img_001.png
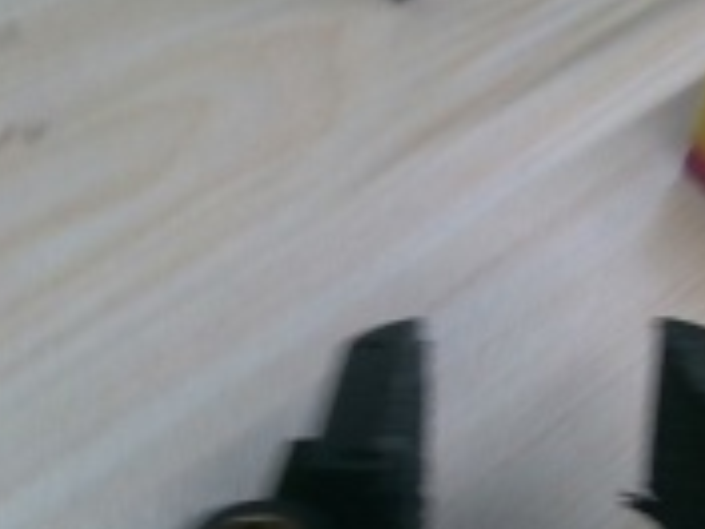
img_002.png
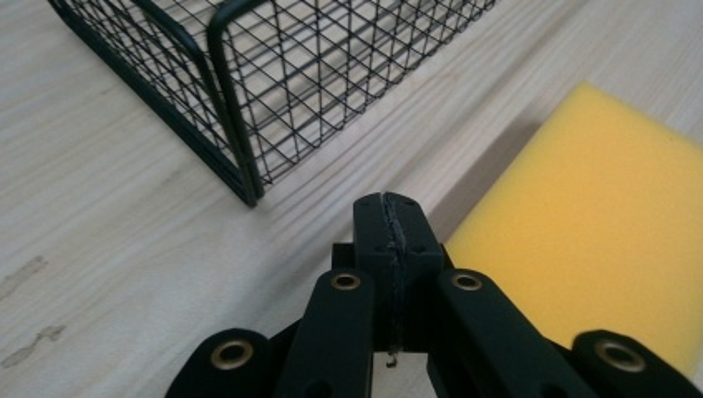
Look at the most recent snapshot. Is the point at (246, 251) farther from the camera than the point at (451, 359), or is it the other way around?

The point at (246, 251).

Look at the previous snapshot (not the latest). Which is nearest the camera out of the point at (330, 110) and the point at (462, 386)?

The point at (462, 386).

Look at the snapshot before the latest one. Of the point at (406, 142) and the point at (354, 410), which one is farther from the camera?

The point at (406, 142).

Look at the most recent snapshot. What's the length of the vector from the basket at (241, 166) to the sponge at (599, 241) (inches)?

4.7 in.

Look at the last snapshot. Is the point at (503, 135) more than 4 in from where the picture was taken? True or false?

True.

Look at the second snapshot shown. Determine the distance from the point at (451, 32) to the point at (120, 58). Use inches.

6.5 in.

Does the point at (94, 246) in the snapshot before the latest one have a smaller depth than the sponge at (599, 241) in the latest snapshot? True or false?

False.

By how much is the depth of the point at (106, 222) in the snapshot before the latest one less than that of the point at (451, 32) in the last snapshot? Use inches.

1.3 in.

